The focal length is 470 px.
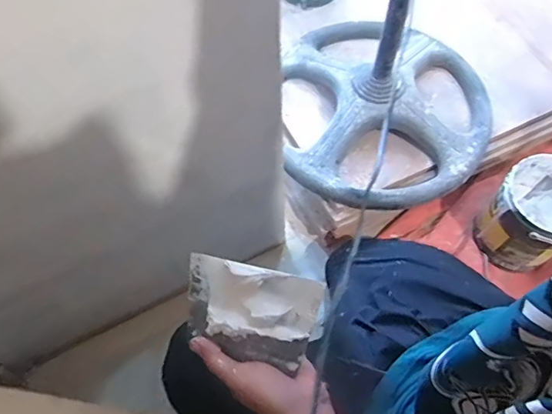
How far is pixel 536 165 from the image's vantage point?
0.898 metres

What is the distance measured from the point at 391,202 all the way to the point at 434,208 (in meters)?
0.206

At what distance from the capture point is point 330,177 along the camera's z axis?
887 mm

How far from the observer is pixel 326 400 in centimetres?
43.5

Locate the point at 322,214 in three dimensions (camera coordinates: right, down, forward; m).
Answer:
(0.095, 0.015, 0.946)

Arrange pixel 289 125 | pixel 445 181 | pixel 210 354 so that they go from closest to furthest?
1. pixel 210 354
2. pixel 445 181
3. pixel 289 125

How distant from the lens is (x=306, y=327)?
428 mm

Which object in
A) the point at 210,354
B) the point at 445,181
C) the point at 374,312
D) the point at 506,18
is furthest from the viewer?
the point at 506,18

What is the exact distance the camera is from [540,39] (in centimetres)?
113.1

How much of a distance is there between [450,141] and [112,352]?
2.516 feet

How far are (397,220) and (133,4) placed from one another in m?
0.784

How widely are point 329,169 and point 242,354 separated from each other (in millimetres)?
513

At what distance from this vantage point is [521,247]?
893 mm

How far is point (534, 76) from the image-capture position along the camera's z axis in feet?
3.416

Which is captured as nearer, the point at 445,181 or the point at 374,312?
the point at 374,312

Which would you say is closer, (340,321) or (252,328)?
(252,328)

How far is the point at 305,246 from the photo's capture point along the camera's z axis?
998mm

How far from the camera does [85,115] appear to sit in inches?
18.64

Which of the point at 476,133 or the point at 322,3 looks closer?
the point at 476,133

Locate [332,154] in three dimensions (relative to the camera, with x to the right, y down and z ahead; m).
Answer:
(0.109, -0.102, 0.908)

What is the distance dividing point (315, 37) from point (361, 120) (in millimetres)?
268

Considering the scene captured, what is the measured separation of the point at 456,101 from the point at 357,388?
696 mm

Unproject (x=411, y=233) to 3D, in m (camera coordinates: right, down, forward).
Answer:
(0.295, 0.058, 1.017)
